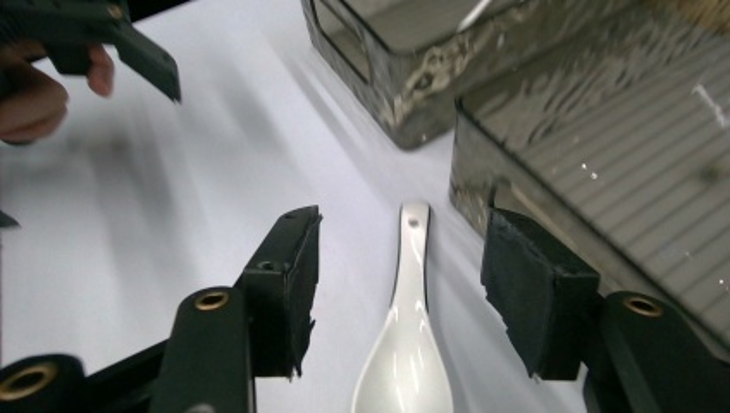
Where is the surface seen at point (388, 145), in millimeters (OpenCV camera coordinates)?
(16, -41, 254)

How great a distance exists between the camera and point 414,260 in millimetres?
199

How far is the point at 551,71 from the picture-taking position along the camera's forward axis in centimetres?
19.4

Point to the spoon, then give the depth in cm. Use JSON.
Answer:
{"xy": [408, 345], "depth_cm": 18.3}

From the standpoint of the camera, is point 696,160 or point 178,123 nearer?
point 696,160

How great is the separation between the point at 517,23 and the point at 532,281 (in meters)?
0.177

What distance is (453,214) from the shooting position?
8.68 inches

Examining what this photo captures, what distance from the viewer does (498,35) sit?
0.658 ft

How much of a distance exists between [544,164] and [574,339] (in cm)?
17.9

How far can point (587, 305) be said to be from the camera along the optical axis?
0.228 feet

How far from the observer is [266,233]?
0.758 ft

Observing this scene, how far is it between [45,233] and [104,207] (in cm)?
4.1

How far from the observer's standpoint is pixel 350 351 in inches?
7.39

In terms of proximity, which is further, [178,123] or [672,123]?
[178,123]

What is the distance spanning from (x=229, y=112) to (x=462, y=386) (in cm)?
24.7

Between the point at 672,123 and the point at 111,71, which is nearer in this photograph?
the point at 111,71

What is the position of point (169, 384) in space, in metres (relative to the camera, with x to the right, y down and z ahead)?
(-0.026, 0.024, 0.049)

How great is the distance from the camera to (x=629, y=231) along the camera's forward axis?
0.199 metres
